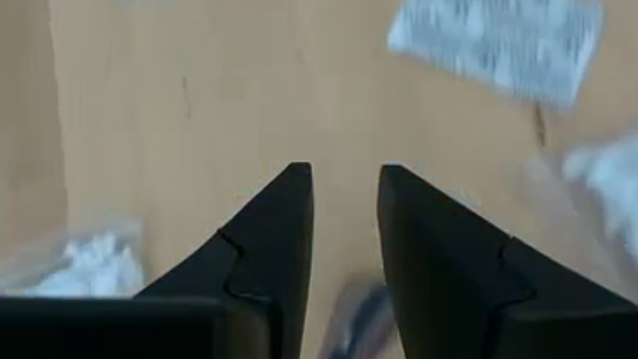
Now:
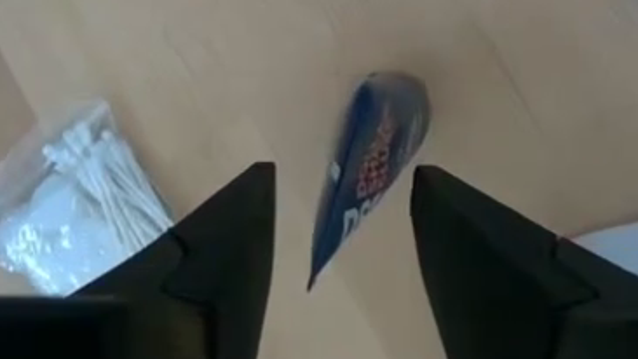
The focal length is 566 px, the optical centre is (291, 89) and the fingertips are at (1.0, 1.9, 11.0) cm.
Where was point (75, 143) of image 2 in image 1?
[100, 250]
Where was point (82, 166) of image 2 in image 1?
[100, 272]
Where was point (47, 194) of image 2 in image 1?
[56, 286]
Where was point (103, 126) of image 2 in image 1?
[127, 241]
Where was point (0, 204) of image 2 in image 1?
[6, 282]
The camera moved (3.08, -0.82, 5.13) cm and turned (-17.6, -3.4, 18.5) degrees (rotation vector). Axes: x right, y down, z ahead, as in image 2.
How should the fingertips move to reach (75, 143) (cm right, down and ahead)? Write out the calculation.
In image 1: (100, 250)
Lens distortion: small
Corrected for the turn = (100, 250) rotated by (17.6, 3.4, -18.5) degrees = (175, 117)
Disparity in x = 175 − 75 = 100 px
Pixels from centre = 175 − 291 = -116 px
Depth = (focal length × move right − pixels from centre × move ahead) ÷ disparity = (566 × 3.08 − (-116) × 5.13) ÷ 100 = (1743.28 − (-595.08)) ÷ 100 = 2338.36 ÷ 100 = 23.4 cm
Right of the camera = (x − centre x) × depth ÷ focal length = (75 − 291) × 23.4 ÷ 566 = -8.9 cm
Down from the camera = (y − centre y) × depth ÷ focal length = (143 − 89) × 23.4 ÷ 566 = 2.2 cm
Offset = (right, down, depth) − fingertips = (-8.9, 2.2, 23.4) − (1.0, 1.9, 11.0) = (-9.9, 0.3, 12.4) cm
Between the fingers? no
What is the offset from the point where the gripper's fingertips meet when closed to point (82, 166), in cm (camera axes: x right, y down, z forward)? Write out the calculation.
In image 1: (100, 272)
Lens distortion: small
Corrected for the turn = (100, 272) rotated by (17.6, 3.4, -18.5) degrees = (182, 135)
Disparity in x = 182 − 82 = 100 px
Pixels from centre = 182 − 291 = -109 px
Depth = (focal length × move right − pixels from centre × move ahead) ÷ disparity = (566 × 3.08 − (-109) × 5.13) ÷ 100 = (1743.28 − (-559.17)) ÷ 100 = 2302.45 ÷ 100 = 23.0 cm
Right of the camera = (x − centre x) × depth ÷ focal length = (82 − 291) × 23.0 ÷ 566 = -8.5 cm
Down from the camera = (y − centre y) × depth ÷ focal length = (166 − 89) × 23.0 ÷ 566 = 3.1 cm
Offset = (right, down, depth) − fingertips = (-8.5, 3.1, 23.0) − (1.0, 1.9, 11.0) = (-9.5, 1.2, 12.0) cm
Between the fingers? no
